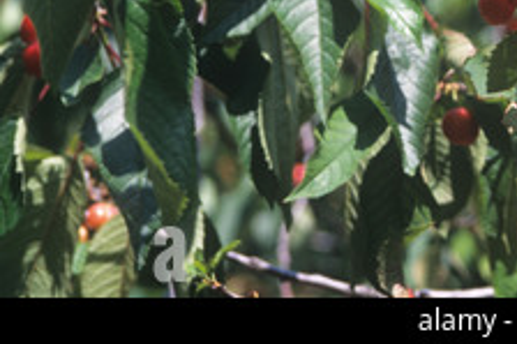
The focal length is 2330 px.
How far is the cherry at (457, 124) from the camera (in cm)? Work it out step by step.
Endpoints: (459, 106), (459, 146)
Actual size: about 2.4 cm
Size in the image = 146 - 106 = 40 px
Distance = focal length * actual size / size in the image = 2330 * 2.4 / 40 = 139.8 cm
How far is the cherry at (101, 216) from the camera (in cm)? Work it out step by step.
Endpoints: (84, 225), (113, 202)
Actual size: about 2.3 cm
Size in the image = sqrt((113 - 84)^2 + (225 - 202)^2) = 37 px
Distance = focal length * actual size / size in the image = 2330 * 2.3 / 37 = 144.8 cm
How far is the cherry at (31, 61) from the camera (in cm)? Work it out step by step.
Endpoints: (34, 41), (36, 77)
Actual size: about 2.0 cm
Size in the image = sqrt((36 - 34)^2 + (77 - 41)^2) = 36 px
Distance = focal length * actual size / size in the image = 2330 * 2.0 / 36 = 129.4 cm
